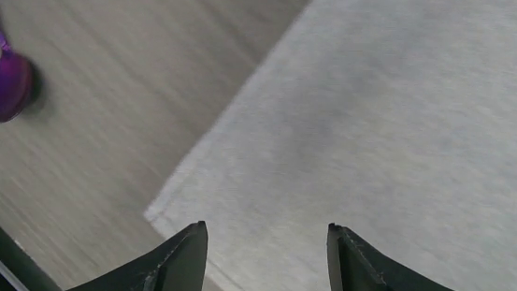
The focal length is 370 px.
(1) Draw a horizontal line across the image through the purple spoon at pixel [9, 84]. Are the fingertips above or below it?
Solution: below
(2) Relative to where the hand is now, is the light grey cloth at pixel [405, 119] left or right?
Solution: right
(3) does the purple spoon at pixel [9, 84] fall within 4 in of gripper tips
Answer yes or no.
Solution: no
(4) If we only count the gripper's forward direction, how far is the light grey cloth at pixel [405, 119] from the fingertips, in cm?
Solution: ~9.9 cm
